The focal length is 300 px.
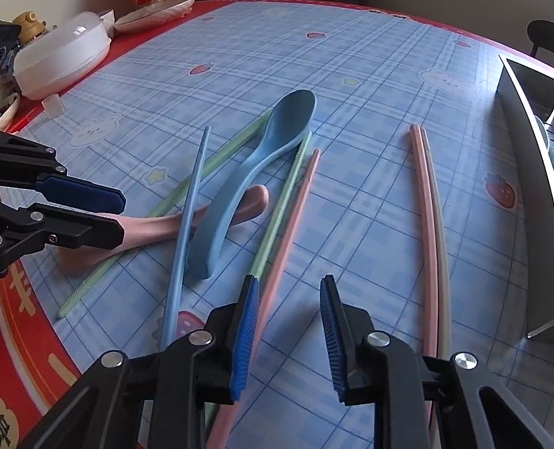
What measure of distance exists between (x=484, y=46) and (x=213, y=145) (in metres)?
0.443

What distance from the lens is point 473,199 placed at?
156 mm

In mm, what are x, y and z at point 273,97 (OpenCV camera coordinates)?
(-3, -110, 241)

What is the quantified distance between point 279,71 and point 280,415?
0.289 metres

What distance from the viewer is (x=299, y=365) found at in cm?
11.7

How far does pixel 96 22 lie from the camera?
1.175ft

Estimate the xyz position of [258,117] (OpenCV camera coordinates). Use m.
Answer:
(-0.015, -0.085, 0.226)

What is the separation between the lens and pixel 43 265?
6.37 inches

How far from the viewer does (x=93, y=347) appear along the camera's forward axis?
0.419 ft

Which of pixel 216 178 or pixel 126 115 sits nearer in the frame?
pixel 216 178

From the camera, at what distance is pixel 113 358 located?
6.9cm

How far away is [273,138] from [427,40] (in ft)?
1.040

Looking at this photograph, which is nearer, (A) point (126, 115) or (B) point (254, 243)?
(B) point (254, 243)

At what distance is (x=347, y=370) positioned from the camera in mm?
72

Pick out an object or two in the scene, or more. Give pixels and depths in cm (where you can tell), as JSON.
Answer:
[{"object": "steel tray", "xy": [544, 196]}, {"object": "pink chopstick", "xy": [290, 234], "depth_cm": 15.4}, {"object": "white lidded bowl", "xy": [59, 57], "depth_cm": 32.1}]

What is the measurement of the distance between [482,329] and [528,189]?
0.102m

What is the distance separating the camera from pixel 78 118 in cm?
28.4

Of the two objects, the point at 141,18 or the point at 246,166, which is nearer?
the point at 246,166
